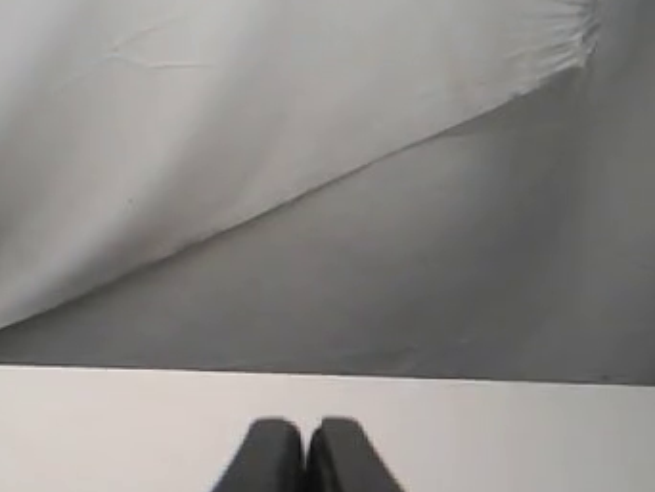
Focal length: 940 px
<question>Let me know the depth of the point at (x=406, y=351).</question>
<answer>Maybe 1.077 meters.</answer>
<question>Depth-wise, the point at (x=31, y=424) or the point at (x=2, y=276): which comes first?</question>
<answer>The point at (x=31, y=424) is closer to the camera.</answer>
<question>Checking: how far is the point at (x=230, y=150) from my camera right now?</question>
<answer>Close to 1.017 meters.</answer>
<question>How much larger is the depth of the point at (x=175, y=387) than that of the point at (x=397, y=460)?</question>
<answer>Just about 0.114 meters.</answer>
<question>Tell me the distance between the camera and the point at (x=232, y=201).</question>
<answer>Somewhere near 1.038 meters.</answer>
